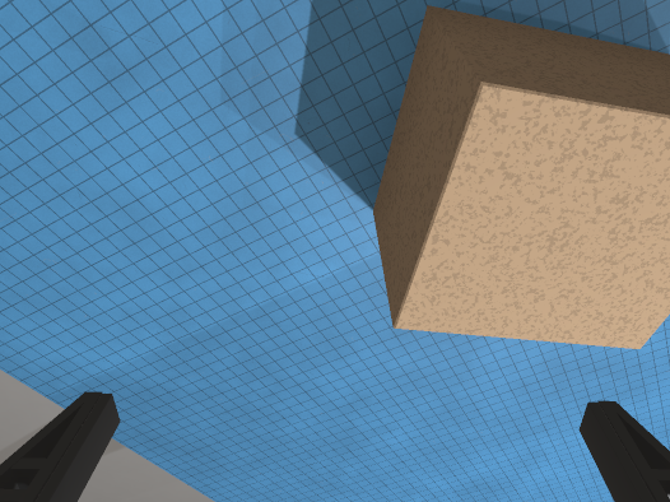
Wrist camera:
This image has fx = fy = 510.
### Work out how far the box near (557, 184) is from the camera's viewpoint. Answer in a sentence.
From the viewpoint of this photo, the box near (557, 184) is 17.7 cm away.

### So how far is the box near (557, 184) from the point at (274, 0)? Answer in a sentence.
The direct distance between the box near (557, 184) and the point at (274, 0) works out to 14.1 cm.

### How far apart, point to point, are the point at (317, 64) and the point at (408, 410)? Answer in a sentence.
distance from the point at (317, 64) to the point at (408, 410) is roughly 29.4 cm

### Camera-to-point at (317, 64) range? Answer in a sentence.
The point at (317, 64) lies at roughly 24.0 cm from the camera.

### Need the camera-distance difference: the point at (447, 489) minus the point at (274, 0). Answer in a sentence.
The additional distance from the camera to the point at (447, 489), beyond the point at (274, 0), is 29.1 cm.

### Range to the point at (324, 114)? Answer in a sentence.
The camera sees the point at (324, 114) at a depth of 25.5 cm.

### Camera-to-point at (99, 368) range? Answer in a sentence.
The camera sees the point at (99, 368) at a depth of 36.9 cm.

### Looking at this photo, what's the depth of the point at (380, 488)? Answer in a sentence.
The estimated depth of the point at (380, 488) from the camera is 50.4 cm.

